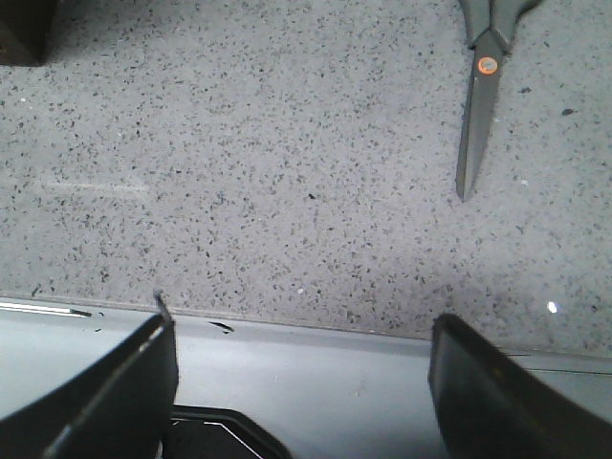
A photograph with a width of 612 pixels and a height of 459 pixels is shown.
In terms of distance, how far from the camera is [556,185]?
0.258 m

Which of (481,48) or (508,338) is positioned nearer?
(508,338)

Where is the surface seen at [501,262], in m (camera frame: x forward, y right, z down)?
(0.245, 0.100, 0.022)

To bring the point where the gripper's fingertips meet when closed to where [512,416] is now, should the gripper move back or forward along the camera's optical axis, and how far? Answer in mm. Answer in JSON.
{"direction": "back", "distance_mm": 40}

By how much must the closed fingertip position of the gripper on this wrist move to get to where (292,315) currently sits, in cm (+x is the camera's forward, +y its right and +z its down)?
(11.8, -0.9, 1.6)

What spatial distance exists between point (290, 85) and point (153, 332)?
200 mm

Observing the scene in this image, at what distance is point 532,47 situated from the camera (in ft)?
0.929

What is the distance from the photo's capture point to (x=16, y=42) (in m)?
0.250

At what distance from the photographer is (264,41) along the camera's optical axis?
0.917 ft

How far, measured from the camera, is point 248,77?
272 mm

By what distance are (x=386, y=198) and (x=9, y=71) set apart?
226 millimetres

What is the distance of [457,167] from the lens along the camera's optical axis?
0.259 meters

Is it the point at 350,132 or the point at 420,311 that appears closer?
the point at 420,311

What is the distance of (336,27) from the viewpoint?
0.284m

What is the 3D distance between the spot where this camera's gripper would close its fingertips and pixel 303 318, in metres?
0.119

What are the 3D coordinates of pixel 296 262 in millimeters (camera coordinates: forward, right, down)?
(243, -7, 22)

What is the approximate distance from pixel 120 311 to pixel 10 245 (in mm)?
68

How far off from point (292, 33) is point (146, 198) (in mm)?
130

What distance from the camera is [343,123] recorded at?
26.6 cm

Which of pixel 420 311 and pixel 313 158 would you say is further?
pixel 313 158

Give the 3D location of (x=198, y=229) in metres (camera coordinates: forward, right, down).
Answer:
(0.246, -0.058, 0.005)

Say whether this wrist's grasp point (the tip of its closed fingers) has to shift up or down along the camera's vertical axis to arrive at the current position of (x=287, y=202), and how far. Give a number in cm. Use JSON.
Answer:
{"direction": "up", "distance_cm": 4.1}

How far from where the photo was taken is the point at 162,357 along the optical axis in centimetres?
10.4

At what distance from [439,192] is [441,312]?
0.211 feet

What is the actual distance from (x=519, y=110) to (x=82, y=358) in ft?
0.876
